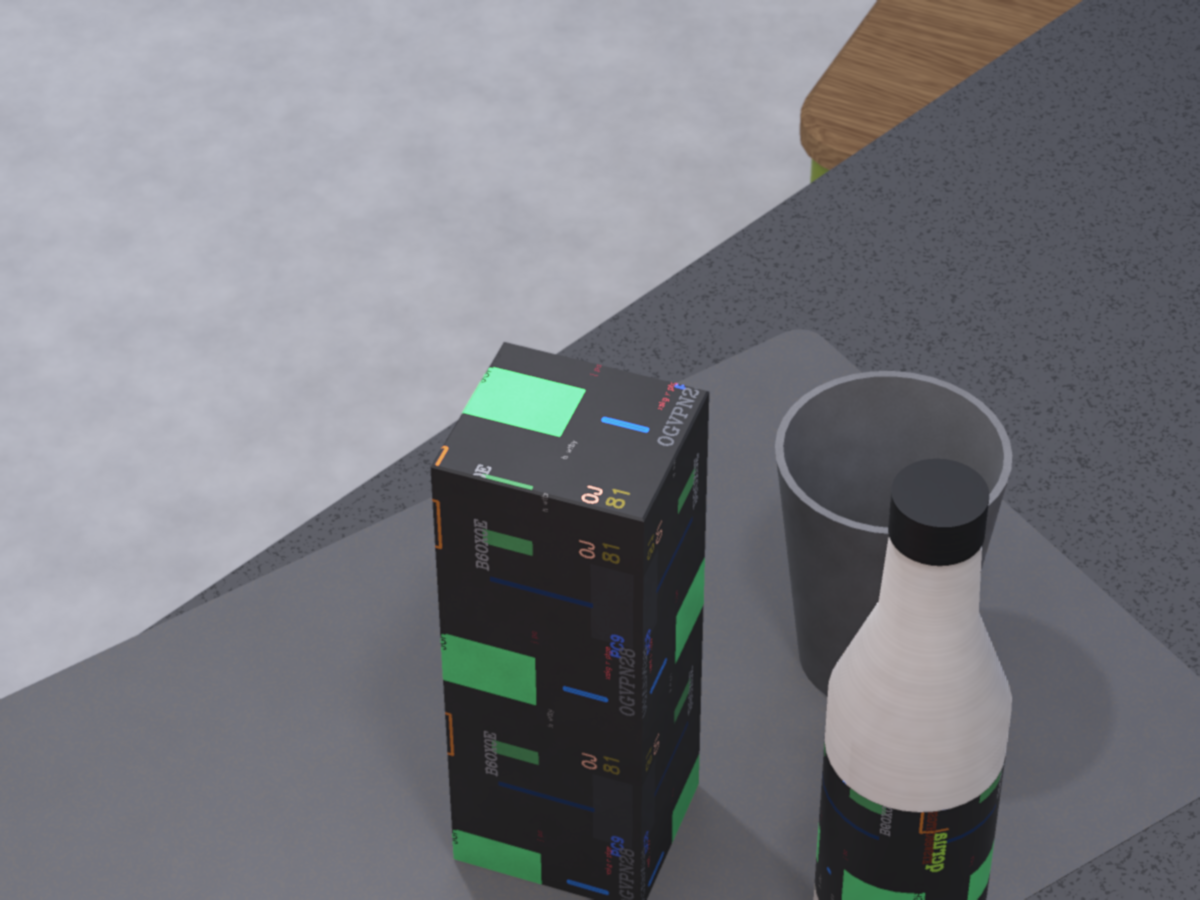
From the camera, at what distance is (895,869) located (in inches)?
40.06

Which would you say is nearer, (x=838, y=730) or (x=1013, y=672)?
(x=838, y=730)

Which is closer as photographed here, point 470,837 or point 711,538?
point 470,837

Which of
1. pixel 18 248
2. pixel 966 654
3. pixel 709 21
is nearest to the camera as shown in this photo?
pixel 966 654

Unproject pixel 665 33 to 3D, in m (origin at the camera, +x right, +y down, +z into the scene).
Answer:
(0.060, -0.383, 2.820)

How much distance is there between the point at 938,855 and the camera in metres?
1.013

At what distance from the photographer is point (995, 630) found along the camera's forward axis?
1.211 meters

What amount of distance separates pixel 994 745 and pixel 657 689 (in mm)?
123

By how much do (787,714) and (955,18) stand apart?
38.29 inches

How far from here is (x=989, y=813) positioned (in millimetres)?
1016

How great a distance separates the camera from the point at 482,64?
109.72 inches

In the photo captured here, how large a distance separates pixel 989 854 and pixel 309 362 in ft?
4.978

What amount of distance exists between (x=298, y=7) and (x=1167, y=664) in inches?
70.84

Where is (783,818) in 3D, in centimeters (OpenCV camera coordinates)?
(6.8, 13.7, 114.2)

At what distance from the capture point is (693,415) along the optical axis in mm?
1005

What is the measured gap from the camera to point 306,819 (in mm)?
1143

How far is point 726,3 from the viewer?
2.854 metres

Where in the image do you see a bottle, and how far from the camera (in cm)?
(917, 711), 97.2 cm
